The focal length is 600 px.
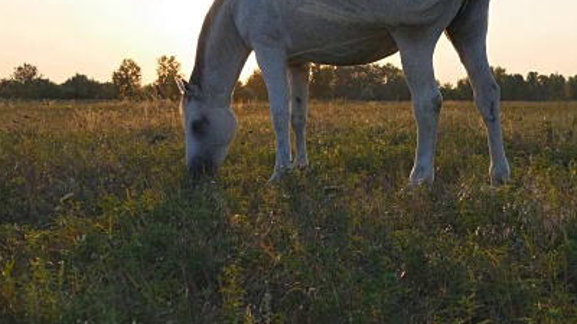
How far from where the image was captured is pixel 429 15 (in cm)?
477

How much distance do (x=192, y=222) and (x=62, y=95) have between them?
200ft

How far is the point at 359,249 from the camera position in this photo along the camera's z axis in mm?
3324

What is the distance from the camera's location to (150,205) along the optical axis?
4.39 meters

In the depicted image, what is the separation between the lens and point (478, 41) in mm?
5441

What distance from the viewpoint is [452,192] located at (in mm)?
4629

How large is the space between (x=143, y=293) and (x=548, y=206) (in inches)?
97.3

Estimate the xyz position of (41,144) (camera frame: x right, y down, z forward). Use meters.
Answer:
(-3.01, -0.21, 7.50)

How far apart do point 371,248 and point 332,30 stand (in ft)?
9.19

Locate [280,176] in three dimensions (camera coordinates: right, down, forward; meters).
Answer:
(-0.07, 0.13, 5.62)

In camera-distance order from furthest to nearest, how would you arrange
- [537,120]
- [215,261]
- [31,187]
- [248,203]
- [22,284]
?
[537,120] > [31,187] > [248,203] > [215,261] > [22,284]

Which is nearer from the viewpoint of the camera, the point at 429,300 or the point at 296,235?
the point at 429,300

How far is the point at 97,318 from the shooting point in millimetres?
2331

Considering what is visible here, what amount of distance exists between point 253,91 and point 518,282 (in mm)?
34920

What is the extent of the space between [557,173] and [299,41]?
105 inches

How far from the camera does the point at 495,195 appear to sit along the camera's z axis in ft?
13.7

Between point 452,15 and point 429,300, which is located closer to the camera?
point 429,300

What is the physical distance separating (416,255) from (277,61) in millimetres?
3378

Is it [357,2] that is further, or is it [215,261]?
[357,2]

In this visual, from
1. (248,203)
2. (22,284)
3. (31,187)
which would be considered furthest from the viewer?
(31,187)

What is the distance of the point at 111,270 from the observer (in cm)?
307

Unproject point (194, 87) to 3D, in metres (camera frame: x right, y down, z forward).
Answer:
(-1.01, -0.81, 6.53)

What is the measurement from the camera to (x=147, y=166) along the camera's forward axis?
639cm
